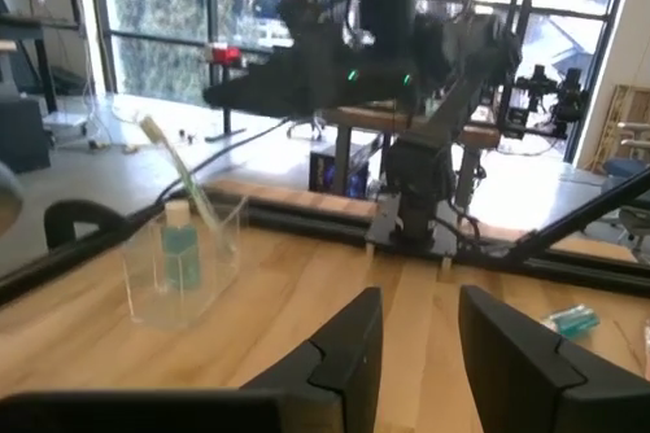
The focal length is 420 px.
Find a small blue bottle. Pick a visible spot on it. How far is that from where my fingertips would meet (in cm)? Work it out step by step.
Where the fingertips would meet: at (425, 303), depth ≈ 11.0 cm
Small blue bottle: at (180, 240), depth ≈ 42.1 cm
Forward = object depth - fingertip depth = 42.1 - 11.0 = 31.1 cm
Right of the fingertips ≈ -21.7 cm
Down from the fingertips ≈ -0.8 cm
Straight-line distance = sqrt(forward^2 + right^2 + down^2) = sqrt(31.1^2 + (-21.7)^2 + (-0.8)^2) = 37.9 cm
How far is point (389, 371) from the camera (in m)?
0.377
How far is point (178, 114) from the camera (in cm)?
440.9
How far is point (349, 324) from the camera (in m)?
0.081
